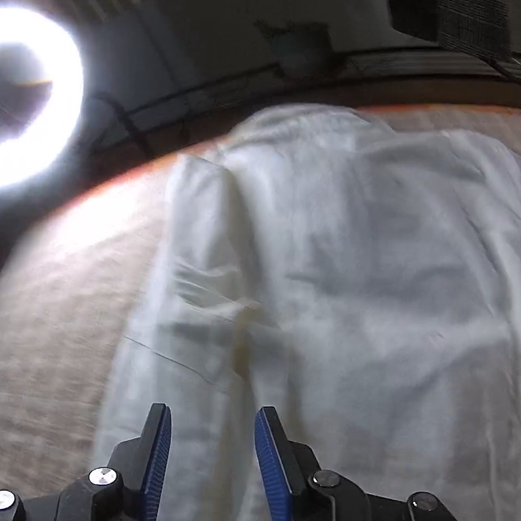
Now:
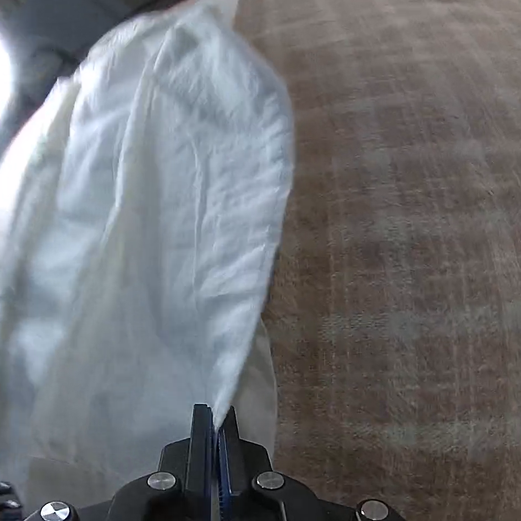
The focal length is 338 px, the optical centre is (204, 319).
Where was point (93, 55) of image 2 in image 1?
[259, 139]
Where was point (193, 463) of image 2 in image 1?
on the gripper
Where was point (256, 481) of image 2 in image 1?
on the gripper
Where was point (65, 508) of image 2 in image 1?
on the gripper
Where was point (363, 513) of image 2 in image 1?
on the gripper
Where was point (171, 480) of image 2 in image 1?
on the gripper
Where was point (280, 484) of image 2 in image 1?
on the gripper
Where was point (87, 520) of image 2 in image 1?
on the gripper
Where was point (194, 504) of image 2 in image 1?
on the gripper
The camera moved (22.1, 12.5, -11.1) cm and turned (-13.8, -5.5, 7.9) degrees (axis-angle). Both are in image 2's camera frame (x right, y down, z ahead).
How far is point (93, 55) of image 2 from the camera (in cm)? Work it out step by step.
Match in image 1: (259, 139)
Lens distortion: too large to triangulate
Depth by eye ≈ 36.8 cm
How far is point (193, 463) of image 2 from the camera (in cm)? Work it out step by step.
Match in image 1: it moves with the camera, so can't triangulate
Depth by eye ≈ 8.3 cm
